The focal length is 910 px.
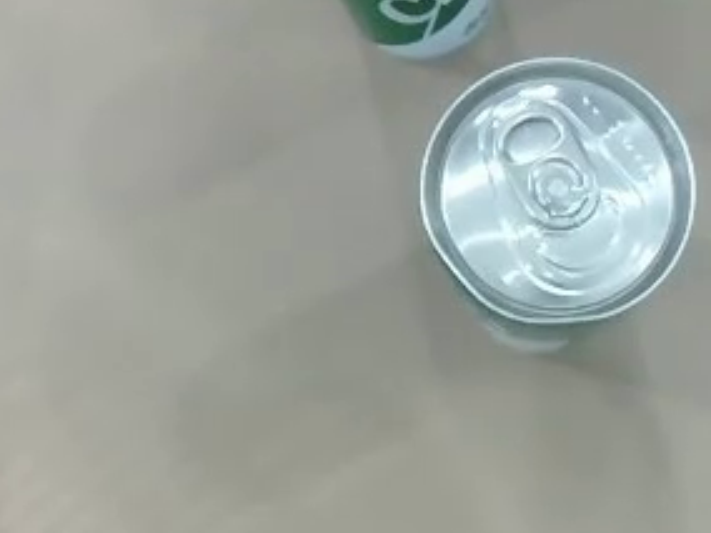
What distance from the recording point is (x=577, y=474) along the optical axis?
0.29 meters

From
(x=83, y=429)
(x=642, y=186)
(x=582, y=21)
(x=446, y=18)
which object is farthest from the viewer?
(x=83, y=429)

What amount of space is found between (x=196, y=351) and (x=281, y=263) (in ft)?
0.14

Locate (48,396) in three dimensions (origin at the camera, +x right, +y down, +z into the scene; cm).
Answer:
(-11.6, 4.8, 32.7)

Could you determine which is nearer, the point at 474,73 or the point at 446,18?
the point at 446,18

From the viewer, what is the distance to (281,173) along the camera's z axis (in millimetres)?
317

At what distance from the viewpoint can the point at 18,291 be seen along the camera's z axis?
334 millimetres

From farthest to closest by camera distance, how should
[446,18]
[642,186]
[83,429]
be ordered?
[83,429], [446,18], [642,186]

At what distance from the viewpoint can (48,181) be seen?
0.34 metres

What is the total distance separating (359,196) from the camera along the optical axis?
0.31 metres

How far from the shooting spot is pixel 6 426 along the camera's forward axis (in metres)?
0.33

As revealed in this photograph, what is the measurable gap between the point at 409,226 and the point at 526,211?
137 mm

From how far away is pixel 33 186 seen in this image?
0.34 m

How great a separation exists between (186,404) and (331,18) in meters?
0.15

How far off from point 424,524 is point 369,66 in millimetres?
159

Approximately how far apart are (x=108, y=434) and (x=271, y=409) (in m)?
0.06

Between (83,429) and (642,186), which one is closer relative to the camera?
(642,186)

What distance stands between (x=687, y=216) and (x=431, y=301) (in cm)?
14.3

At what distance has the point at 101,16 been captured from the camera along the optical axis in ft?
1.11

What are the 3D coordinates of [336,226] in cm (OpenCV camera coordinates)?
(-0.6, -1.4, 31.1)

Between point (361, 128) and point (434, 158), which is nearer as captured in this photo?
point (434, 158)

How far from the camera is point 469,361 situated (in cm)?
29.7

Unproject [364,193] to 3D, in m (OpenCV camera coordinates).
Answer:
(0.003, -0.025, 0.310)
